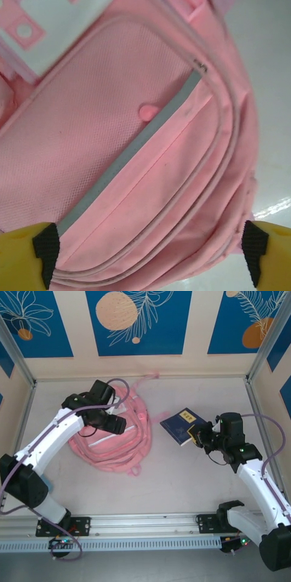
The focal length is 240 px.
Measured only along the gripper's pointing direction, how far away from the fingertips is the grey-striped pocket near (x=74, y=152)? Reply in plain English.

The grey-striped pocket near (x=74, y=152) is 11.1 cm ahead.

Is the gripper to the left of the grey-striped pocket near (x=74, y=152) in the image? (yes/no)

no

